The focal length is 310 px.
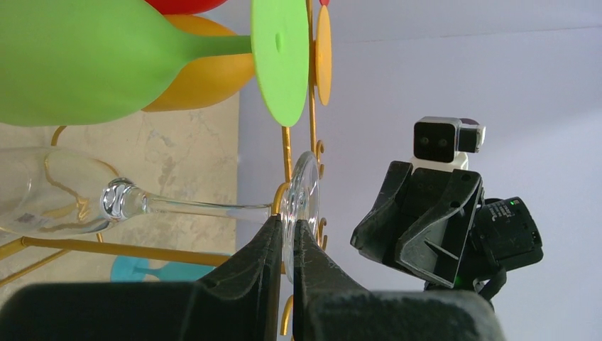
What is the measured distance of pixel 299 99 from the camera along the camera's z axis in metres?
0.160

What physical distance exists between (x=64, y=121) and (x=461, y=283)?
37.2cm

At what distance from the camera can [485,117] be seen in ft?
2.456

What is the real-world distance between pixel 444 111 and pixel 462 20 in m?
0.209

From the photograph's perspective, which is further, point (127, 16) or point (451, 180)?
point (451, 180)

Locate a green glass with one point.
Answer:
[72, 64]

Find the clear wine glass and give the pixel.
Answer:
(117, 199)

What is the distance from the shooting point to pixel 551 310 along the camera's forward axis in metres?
0.712

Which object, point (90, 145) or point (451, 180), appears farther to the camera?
point (90, 145)

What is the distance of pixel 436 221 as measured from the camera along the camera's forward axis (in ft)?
0.756

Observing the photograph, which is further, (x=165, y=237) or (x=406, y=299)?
(x=165, y=237)

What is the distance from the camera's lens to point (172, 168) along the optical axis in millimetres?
576

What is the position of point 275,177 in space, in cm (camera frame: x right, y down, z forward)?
(-8.5, 1.1, 86.8)

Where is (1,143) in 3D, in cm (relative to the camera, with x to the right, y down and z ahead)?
(-31.4, -3.1, 31.2)

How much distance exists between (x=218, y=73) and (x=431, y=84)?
68.0 cm

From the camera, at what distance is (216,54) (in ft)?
0.501

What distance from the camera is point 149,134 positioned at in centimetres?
51.5

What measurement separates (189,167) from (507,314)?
2.691 feet

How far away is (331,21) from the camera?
0.714 m
